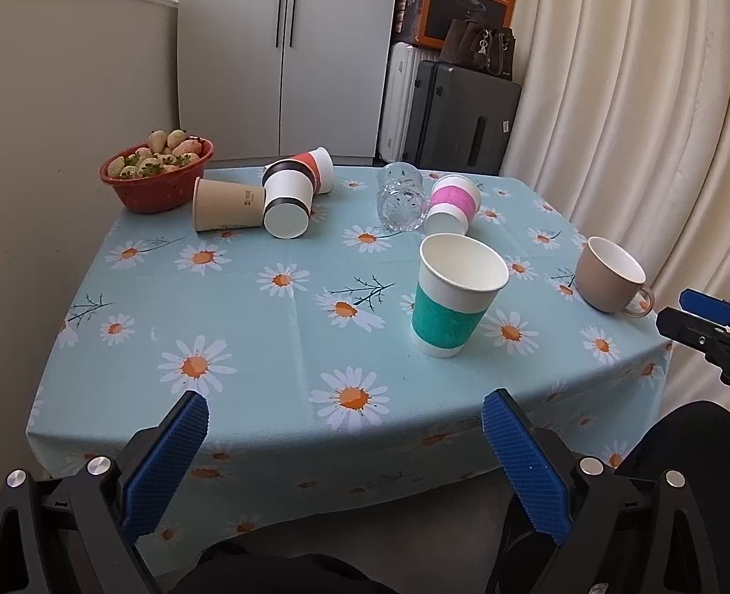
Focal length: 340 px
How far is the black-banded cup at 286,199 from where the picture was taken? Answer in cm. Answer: 38.5 cm.
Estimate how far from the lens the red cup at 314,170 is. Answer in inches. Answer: 18.4 in.
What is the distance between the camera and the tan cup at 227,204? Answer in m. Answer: 0.383 m.
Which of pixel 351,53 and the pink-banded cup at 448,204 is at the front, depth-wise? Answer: The pink-banded cup at 448,204.
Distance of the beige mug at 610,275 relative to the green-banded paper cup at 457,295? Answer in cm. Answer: 26.3 cm.
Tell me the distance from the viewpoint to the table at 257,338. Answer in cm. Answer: 29.7 cm.
